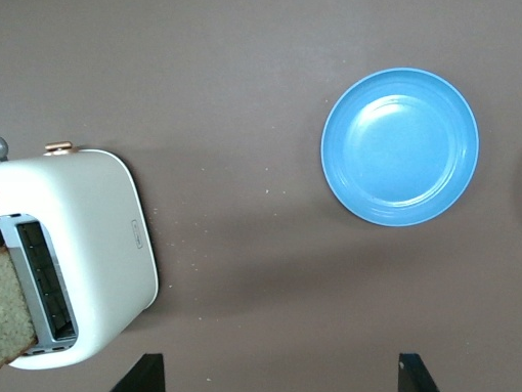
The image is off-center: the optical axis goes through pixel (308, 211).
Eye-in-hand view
hey, could you tell me where the toaster is compared to the gripper's fingertips? i'd like x, y, z in centimetres, with the camera's axes being x right, y forward, z up. -23.0, 22.1, 6.6
